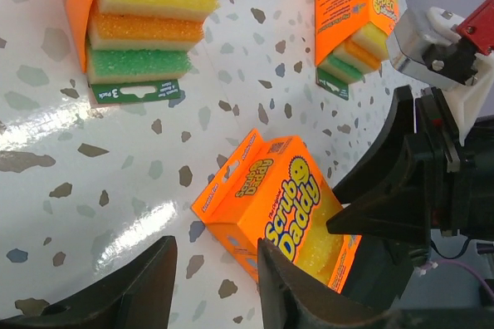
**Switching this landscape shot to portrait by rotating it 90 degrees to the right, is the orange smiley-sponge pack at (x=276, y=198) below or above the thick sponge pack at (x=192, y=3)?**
below

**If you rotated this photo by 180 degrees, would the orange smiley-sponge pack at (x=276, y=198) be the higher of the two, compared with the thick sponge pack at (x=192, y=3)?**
yes

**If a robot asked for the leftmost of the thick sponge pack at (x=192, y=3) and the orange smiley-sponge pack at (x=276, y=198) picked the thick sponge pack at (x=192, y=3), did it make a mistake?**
no

